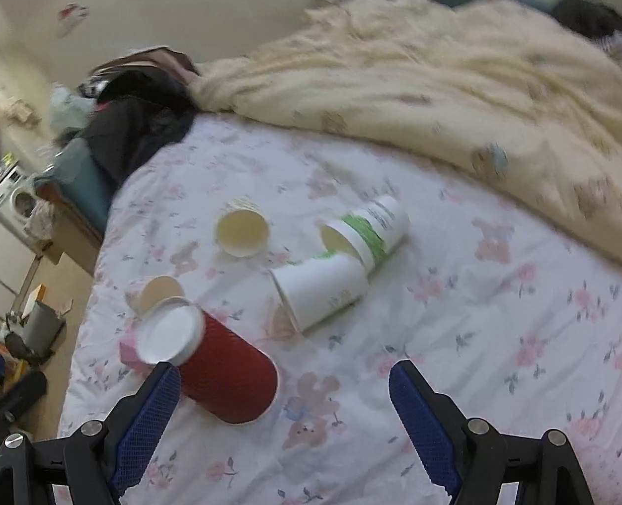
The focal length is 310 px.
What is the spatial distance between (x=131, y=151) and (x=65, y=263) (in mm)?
1515

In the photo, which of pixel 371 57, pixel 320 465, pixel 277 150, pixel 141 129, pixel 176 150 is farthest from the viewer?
pixel 141 129

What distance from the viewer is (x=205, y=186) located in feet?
1.87

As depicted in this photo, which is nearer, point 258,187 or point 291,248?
point 291,248

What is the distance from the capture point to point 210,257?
43.2 cm

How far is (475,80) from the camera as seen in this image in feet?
1.46

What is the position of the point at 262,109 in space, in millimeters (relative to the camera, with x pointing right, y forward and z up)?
(-104, 643, 330)

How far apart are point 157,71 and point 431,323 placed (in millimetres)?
1311

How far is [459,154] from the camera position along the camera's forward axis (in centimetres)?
35.3

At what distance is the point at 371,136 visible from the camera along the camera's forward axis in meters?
0.47

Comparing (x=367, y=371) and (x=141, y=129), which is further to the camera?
(x=141, y=129)

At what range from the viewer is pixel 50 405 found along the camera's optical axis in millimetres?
897

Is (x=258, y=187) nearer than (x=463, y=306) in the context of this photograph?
No

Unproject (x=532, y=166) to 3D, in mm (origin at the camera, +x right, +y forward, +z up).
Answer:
(268, 286, 110)

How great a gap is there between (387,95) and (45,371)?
5.999 feet

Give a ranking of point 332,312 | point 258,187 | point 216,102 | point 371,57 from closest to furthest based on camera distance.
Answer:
point 332,312 → point 258,187 → point 371,57 → point 216,102

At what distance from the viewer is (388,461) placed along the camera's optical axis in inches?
7.69

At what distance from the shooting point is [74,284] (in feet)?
4.67

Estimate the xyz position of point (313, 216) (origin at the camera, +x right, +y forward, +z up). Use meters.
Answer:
(0.004, 0.433, 0.051)

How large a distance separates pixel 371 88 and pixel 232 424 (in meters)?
0.55

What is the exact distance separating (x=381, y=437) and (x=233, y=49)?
1647 mm

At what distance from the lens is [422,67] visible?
1.683ft

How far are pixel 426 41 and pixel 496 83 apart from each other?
338 mm
